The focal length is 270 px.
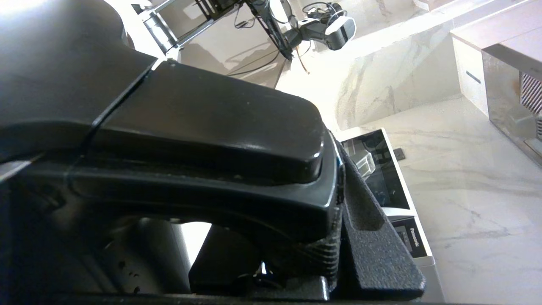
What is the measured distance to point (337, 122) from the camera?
162.9 centimetres

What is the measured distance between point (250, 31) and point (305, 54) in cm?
31.4

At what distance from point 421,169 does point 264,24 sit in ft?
2.951

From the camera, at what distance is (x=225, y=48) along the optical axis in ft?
4.806

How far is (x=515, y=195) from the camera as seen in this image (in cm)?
87.0

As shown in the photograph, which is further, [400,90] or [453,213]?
[400,90]

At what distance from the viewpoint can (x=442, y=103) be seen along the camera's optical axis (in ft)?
4.633

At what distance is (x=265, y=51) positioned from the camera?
1445 millimetres

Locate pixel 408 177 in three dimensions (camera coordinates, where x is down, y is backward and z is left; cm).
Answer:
(9.0, -113.4, -56.4)

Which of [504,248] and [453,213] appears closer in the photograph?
[504,248]

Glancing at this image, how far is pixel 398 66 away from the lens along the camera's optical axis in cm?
140.5

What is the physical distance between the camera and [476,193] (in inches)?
36.95

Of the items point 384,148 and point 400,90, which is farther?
point 400,90

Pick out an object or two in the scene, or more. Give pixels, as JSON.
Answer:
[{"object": "silver microwave", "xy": [408, 237]}]

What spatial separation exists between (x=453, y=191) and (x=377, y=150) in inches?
16.50

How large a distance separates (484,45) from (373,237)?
4.522 feet

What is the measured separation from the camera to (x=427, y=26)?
4.244 ft

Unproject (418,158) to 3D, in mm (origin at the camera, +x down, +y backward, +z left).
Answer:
(12, -1200, -644)
